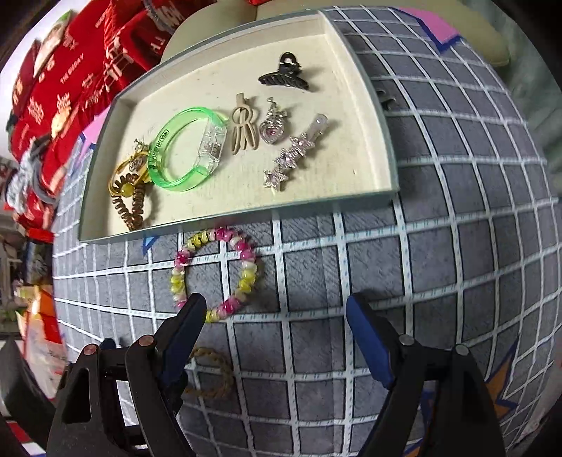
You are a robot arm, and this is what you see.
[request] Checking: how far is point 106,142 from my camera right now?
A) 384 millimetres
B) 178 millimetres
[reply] B)
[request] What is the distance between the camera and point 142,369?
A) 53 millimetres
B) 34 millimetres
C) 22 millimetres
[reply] A)
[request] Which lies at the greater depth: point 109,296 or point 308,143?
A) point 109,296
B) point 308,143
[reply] A)
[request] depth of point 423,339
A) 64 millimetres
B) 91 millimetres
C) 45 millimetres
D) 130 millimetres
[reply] B)
